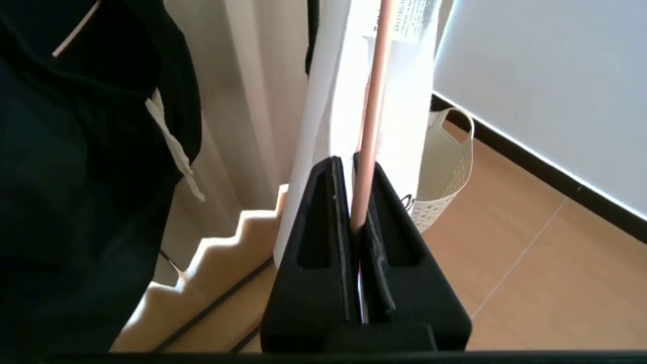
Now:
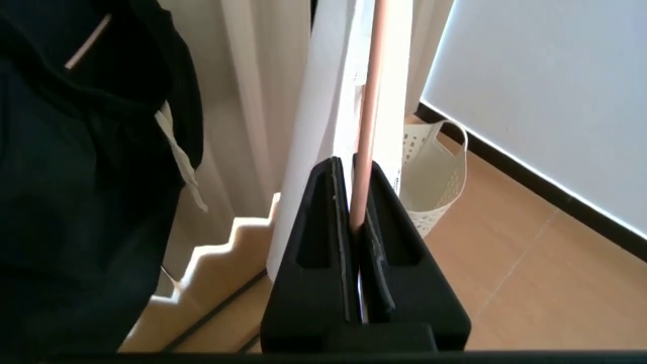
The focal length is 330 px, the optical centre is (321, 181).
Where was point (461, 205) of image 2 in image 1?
[467, 195]
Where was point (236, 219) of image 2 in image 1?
[242, 212]
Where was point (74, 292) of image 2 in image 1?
[67, 281]
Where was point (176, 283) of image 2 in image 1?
[181, 273]
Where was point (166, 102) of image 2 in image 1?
[156, 90]
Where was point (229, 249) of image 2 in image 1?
[236, 241]
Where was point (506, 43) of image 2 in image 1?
[514, 27]
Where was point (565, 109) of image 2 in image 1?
[575, 95]
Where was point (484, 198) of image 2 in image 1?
[491, 187]
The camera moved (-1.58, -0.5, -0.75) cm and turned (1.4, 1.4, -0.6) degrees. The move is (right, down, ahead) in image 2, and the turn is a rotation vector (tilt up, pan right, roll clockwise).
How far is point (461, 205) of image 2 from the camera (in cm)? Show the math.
In image 1: (467, 195)
Lens distortion: small
Corrected for the turn = (467, 195) rotated by (-1.4, -1.4, 0.6) degrees = (457, 204)
Parallax in x = 457 - 461 = -4 px, too small to triangulate
Depth ≈ 136.4 cm
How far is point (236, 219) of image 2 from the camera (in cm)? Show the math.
In image 1: (242, 212)
Lens distortion: small
Corrected for the turn = (242, 212) rotated by (-1.4, -1.4, 0.6) degrees = (233, 219)
Parallax in x = 233 - 236 = -3 px, too small to triangulate
Depth ≈ 118.9 cm
